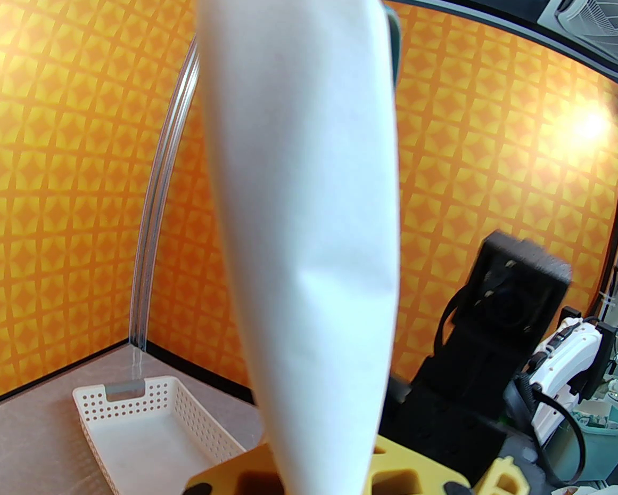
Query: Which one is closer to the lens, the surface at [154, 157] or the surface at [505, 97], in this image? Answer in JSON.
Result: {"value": "surface at [505, 97]"}
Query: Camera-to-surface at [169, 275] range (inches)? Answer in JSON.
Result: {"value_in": 31.6}
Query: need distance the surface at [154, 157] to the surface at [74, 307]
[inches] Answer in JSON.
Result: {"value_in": 14.9}
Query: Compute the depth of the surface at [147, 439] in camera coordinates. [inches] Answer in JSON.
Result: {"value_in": 19.4}
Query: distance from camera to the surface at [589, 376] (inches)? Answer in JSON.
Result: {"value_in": 12.8}
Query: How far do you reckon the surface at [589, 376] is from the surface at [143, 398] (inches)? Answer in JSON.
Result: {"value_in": 27.5}
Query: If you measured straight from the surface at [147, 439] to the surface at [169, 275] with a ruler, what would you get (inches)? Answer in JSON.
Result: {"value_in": 16.0}
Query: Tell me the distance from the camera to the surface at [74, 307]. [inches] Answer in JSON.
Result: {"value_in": 24.1}
